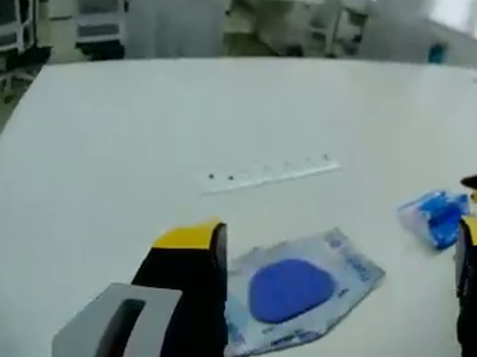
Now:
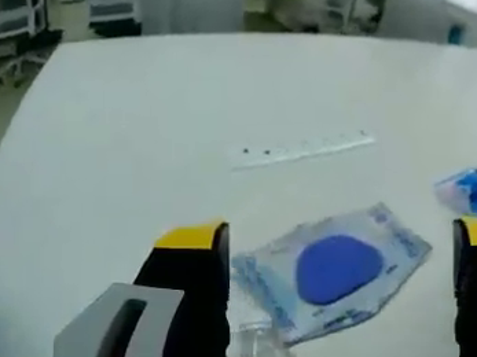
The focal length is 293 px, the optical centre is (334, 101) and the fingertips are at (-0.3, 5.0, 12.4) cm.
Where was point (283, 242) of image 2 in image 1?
[238, 263]
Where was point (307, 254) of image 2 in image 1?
[259, 276]
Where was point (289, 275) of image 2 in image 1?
[242, 294]
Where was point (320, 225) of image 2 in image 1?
[275, 249]
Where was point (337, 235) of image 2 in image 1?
[291, 259]
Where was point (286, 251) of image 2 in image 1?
[240, 273]
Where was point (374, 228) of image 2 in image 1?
[328, 253]
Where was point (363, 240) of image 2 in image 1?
[317, 265]
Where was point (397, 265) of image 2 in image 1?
[349, 289]
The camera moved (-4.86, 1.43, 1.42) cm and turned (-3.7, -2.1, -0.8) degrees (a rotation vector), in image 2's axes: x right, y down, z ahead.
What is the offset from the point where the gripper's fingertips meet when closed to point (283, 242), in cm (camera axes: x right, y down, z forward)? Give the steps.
In image 1: (238, 263)
Lens distortion: too large to triangulate
Estimated depth ≈ 30.4 cm
Right of the camera ≈ -5.8 cm
Down from the camera ≈ 16.1 cm
Offset = (right, down, depth) - fingertips = (-5.8, 16.1, 30.4) - (-0.3, 5.0, 12.4) = (-5.5, 11.1, 18.0) cm
If I closed now, would that point be between the fingertips? no
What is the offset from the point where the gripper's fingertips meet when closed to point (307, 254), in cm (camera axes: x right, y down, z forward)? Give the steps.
In image 1: (259, 276)
Lens distortion: too large to triangulate
Estimated depth ≈ 29.6 cm
Right of the camera ≈ -3.1 cm
Down from the camera ≈ 17.2 cm
Offset = (right, down, depth) - fingertips = (-3.1, 17.2, 29.6) - (-0.3, 5.0, 12.4) = (-2.8, 12.2, 17.2) cm
If I closed now, would that point be between the fingertips? no
